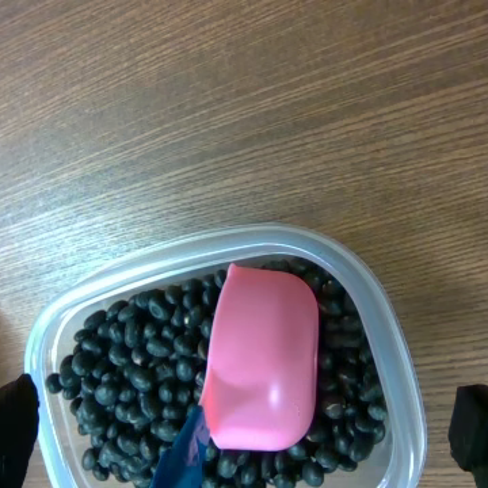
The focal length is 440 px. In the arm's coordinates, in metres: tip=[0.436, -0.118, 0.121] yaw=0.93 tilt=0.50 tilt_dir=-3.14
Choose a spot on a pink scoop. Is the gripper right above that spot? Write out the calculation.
Pink scoop: at (260, 378)
Going straight down, the gripper lands at: (315, 329)
Error right in the image ≈ -0.016 m
Error up in the image ≈ -0.014 m
Image right, in the arm's axes = (cos(yaw), sin(yaw)) = (cos(0.93), sin(0.93)) = (0.598, 0.802)
Image up, in the arm's axes = (-sin(yaw), cos(yaw)) = (-0.802, 0.598)
Move = error right × image right + error up × image up = -0.016 × (0.598, 0.802) + (-0.014) × (-0.802, 0.598) = (0.002, -0.021) m
Target = tip + move = (0.436, -0.118) + (0.002, -0.021) = (0.438, -0.139) m
Distance to move = √(0.002² + (-0.021)²) = 0.021 m
Lined up (within 0.02 m)? 0.021 ≥ 0.02, so no
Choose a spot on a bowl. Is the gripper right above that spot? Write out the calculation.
Bowl: at (172, 262)
Going straight down, the gripper lands at: (315, 329)
Error right in the image ≈ -0.053 m
Error up in the image ≈ 0.026 m
Image right, in the arm's axes = (cos(yaw), sin(yaw)) = (cos(0.93), sin(0.93)) = (0.598, 0.802)
Image up, in the arm's axes = (-sin(yaw), cos(yaw)) = (-0.802, 0.598)
Move = error right × image right + error up × image up = -0.053 × (0.598, 0.802) + 0.026 × (-0.802, 0.598) = (-0.053, -0.027) m
Target = tip + move = (0.436, -0.118) + (-0.053, -0.027) = (0.383, -0.145) m
Distance to move = √((-0.053)² + (-0.027)²) = 0.059 m
Lined up (within 0.02 m)? 0.059 ≥ 0.02, so no
